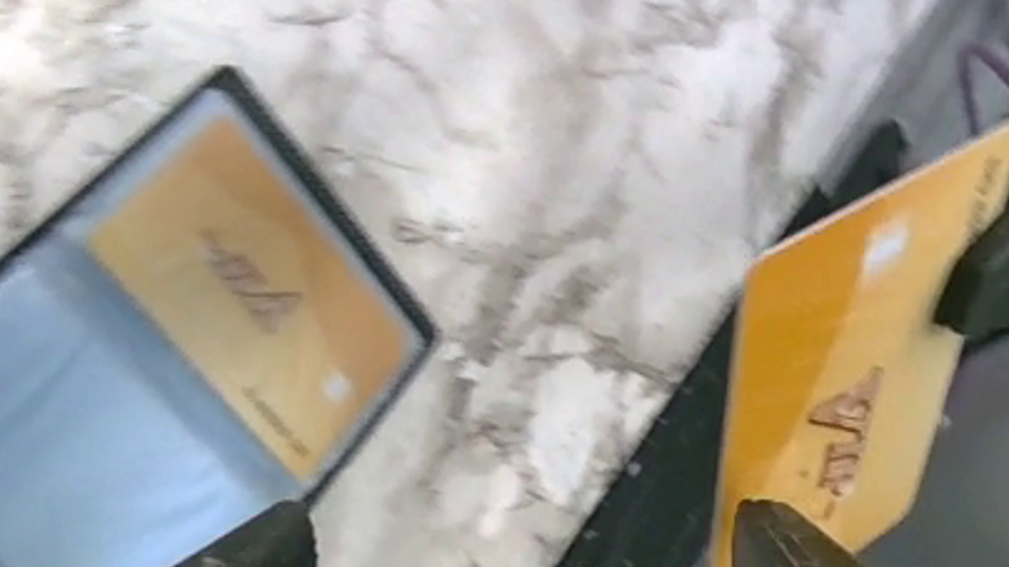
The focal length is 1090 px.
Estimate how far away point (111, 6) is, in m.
0.278
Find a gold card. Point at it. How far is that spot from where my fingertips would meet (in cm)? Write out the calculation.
Where the fingertips would meet: at (522, 523), depth ~ 14.9 cm
Gold card: at (223, 251), depth ~ 28.5 cm
Forward = object depth - fingertip depth = 28.5 - 14.9 = 13.6 cm
Right of the fingertips ~ -8.6 cm
Down from the fingertips ~ -5.5 cm
Total distance = sqrt(forward**2 + right**2 + down**2) = sqrt(13.6**2 + (-8.6)**2 + (-5.5)**2) = 17.0 cm
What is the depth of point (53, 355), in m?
0.253
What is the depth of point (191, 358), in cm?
27.8
